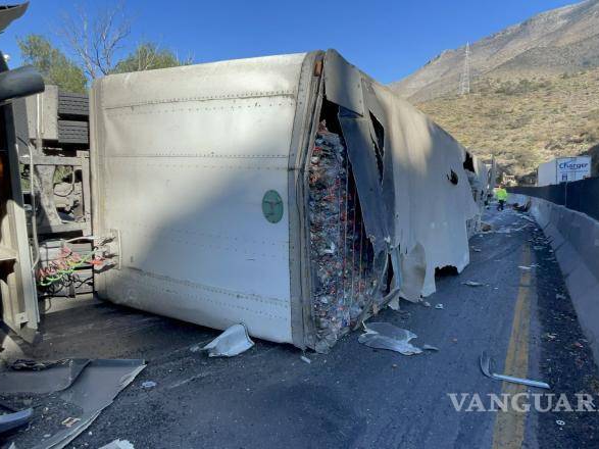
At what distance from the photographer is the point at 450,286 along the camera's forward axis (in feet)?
24.2

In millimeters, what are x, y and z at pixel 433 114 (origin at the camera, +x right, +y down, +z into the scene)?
(21488, -17591, 66435)

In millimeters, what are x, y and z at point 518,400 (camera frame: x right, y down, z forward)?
(1832, 1467, 3425)

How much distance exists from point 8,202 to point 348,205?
11.1 feet

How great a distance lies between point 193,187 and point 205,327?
5.32ft

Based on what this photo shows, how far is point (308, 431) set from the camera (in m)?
3.02

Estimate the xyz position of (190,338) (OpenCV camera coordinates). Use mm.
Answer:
(-1209, 1266, 4733)

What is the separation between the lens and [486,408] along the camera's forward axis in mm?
3320

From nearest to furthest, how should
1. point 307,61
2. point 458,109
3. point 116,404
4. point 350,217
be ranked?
1. point 116,404
2. point 307,61
3. point 350,217
4. point 458,109

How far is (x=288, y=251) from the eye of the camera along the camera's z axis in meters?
4.11

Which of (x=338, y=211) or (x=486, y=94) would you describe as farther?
(x=486, y=94)

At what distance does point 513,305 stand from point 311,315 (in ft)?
12.0

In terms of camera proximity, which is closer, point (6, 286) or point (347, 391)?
point (347, 391)

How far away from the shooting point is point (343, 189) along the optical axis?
4.70 meters

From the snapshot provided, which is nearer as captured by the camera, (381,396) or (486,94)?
(381,396)

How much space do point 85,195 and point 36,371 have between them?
8.93 ft

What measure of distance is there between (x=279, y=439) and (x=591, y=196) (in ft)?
29.5

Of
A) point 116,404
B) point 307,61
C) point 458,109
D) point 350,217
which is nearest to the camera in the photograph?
point 116,404

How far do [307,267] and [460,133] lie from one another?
2351 inches

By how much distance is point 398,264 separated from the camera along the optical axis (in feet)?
18.0

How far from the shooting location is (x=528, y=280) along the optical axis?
7764 millimetres

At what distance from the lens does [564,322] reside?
17.4 feet

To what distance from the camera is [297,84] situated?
13.2 feet
